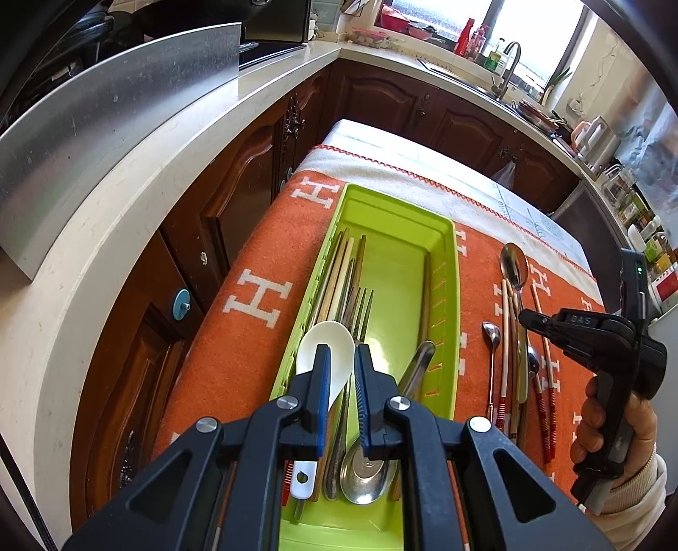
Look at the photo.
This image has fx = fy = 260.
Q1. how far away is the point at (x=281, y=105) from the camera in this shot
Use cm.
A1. 36.6 centimetres

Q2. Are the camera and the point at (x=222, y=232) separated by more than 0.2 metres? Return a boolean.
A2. True

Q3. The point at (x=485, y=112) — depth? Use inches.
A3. 25.1 inches

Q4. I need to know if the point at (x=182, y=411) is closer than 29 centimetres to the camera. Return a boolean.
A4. True

